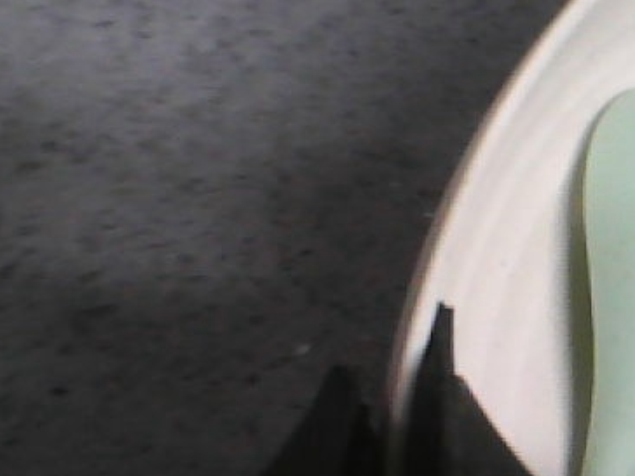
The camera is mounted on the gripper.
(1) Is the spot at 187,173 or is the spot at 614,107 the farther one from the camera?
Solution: The spot at 187,173.
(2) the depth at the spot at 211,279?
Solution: 199 mm.
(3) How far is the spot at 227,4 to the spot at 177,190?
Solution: 49 mm.
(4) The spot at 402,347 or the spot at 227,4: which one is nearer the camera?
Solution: The spot at 402,347.
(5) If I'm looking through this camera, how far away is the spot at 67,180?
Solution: 190 mm.
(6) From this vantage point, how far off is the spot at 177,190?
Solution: 200 mm.
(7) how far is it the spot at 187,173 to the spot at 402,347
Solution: 95 mm.
